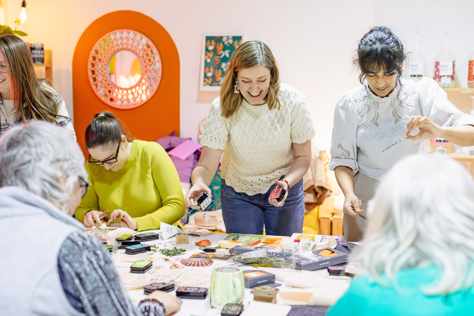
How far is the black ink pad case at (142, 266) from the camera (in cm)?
140.8
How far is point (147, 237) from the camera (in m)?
1.795
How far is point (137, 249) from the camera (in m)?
1.604
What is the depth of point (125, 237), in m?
1.794
